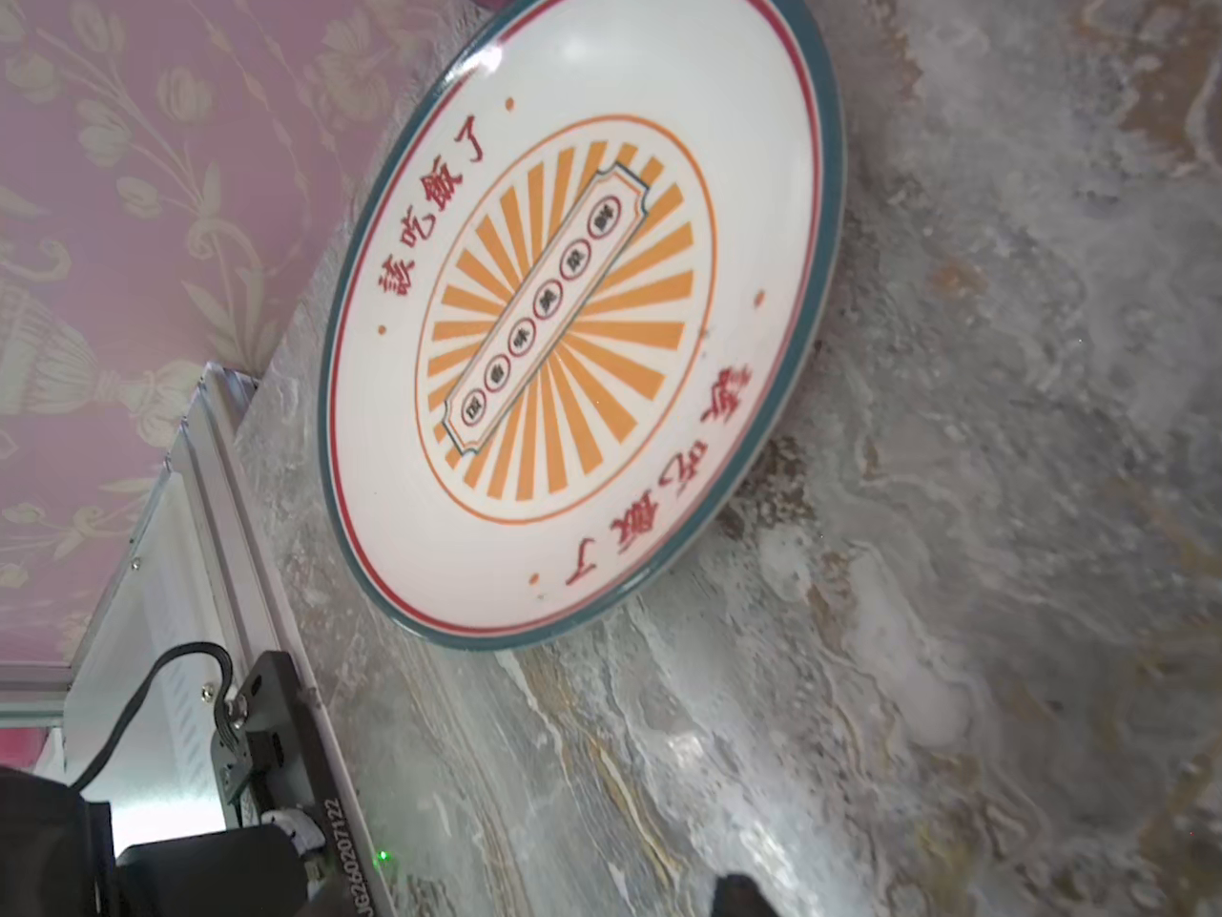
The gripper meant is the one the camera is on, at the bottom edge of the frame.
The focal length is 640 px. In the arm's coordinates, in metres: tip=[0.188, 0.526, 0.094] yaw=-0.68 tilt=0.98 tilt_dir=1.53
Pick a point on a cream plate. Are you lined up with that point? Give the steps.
Cream plate: pixel (585, 277)
Going straight down, the gripper lands at: (738, 848)
Offset right in the image ≈ -0.031 m
Offset up in the image ≈ 0.153 m
Image right, in the arm's axes = (cos(yaw), sin(yaw)) = (cos(-0.68), sin(-0.68)) = (0.778, -0.629)
Image up, in the arm's axes = (-sin(yaw), cos(yaw)) = (0.629, 0.778)
Move = offset right · image right + offset up · image up = -0.031 · (0.778, -0.629) + 0.153 · (0.629, 0.778) = (0.072, 0.139) m
New position = tip + move = (0.188, 0.526) + (0.072, 0.139) = (0.260, 0.665) m
Distance to move = √(0.072² + 0.139²) = 0.157 m
Lined up (within 0.02 m)? 0.157 ≥ 0.02, so no
